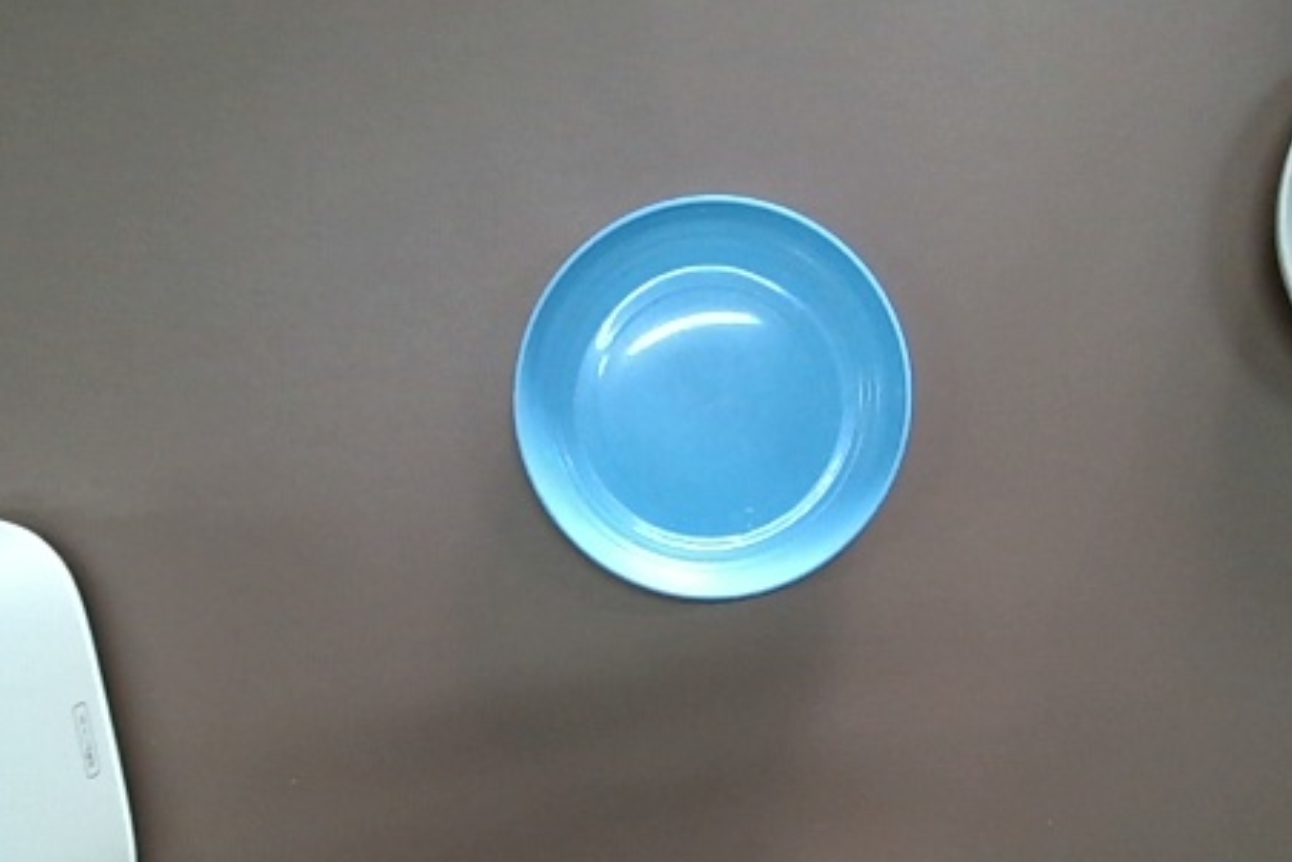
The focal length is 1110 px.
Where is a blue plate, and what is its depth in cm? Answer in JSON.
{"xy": [711, 405], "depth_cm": 57.4}
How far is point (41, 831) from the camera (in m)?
0.499
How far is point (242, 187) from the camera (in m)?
0.555
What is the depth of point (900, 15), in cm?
55.4
